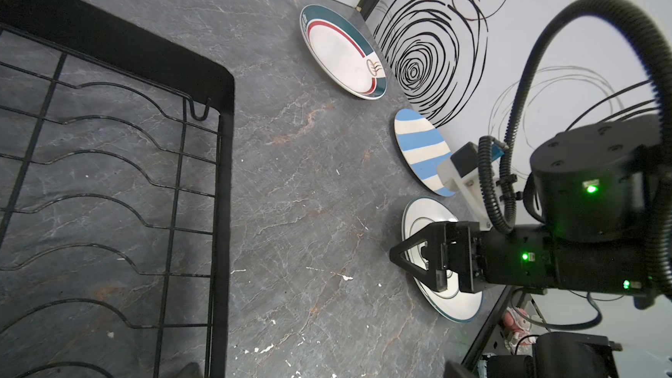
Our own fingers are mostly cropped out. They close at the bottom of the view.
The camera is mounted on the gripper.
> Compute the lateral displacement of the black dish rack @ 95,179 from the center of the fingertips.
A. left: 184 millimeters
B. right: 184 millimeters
A.
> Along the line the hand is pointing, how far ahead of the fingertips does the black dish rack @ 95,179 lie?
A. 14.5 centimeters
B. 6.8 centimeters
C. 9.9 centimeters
A.
